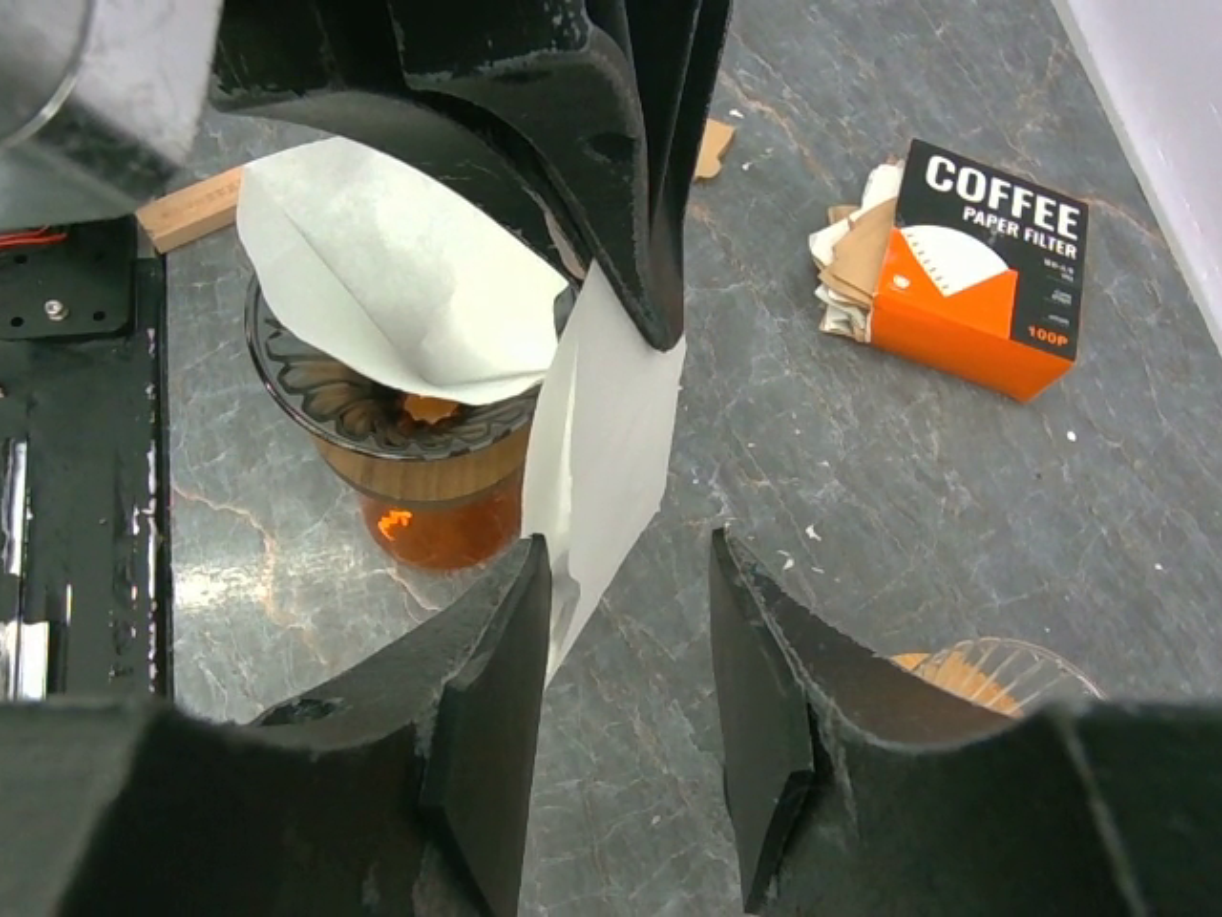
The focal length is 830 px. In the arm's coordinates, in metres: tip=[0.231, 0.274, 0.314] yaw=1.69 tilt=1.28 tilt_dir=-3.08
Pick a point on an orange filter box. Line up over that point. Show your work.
Orange filter box: at (976, 304)
Spot straight below the gripper: (609, 583)
Offset right in the image ≈ 0.258 m
Offset up in the image ≈ 0.237 m
Image right, in the arm's axes = (cos(yaw), sin(yaw)) = (cos(1.69), sin(1.69)) = (-0.119, 0.993)
Image up, in the arm's axes = (-sin(yaw), cos(yaw)) = (-0.993, -0.119)
Move = offset right × image right + offset up × image up = 0.258 × (-0.119, 0.993) + 0.237 × (-0.993, -0.119) = (-0.266, 0.228) m
Goal = tip + move = (0.231, 0.274) + (-0.266, 0.228) = (-0.035, 0.502) m
Distance to move = √((-0.266)² + 0.228²) = 0.350 m
Lined up to begin with (within 0.02 m)? 0.350 ≥ 0.02, so no
